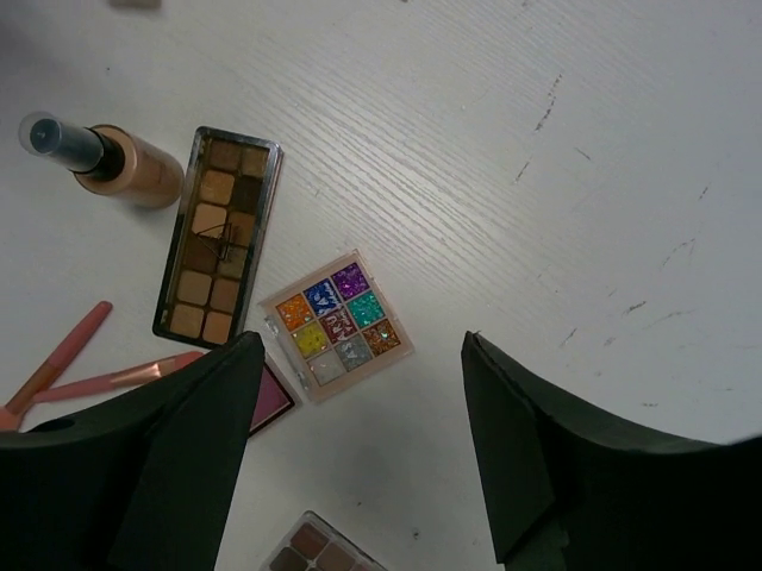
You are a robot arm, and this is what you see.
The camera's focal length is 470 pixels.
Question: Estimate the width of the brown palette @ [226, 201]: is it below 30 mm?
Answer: no

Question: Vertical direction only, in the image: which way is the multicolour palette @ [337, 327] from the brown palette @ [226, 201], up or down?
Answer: down

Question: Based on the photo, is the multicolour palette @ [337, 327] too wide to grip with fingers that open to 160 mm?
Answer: no

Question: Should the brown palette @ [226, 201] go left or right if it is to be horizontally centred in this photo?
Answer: right

